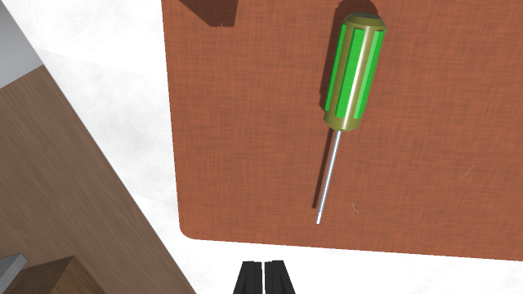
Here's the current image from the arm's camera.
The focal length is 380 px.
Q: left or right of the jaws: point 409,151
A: right
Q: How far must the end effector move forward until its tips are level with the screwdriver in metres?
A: around 0.107 m
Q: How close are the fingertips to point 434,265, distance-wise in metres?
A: around 0.224 m
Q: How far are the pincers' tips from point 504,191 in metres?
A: around 0.211 m
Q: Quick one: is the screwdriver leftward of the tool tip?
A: no
